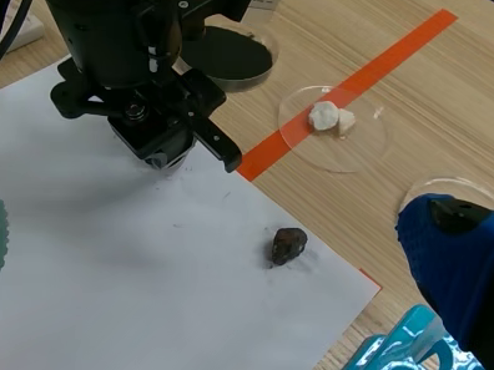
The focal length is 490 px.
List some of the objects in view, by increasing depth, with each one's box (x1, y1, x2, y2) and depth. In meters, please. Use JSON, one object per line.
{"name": "dark brown rock", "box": [271, 228, 308, 265], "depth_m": 0.303}
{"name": "white rock", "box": [308, 101, 339, 131], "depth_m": 0.377}
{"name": "white rock", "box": [338, 110, 356, 138], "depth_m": 0.380}
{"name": "clear petri dish", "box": [278, 86, 390, 173], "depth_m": 0.386}
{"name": "clear petri dish", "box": [176, 19, 279, 93], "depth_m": 0.417}

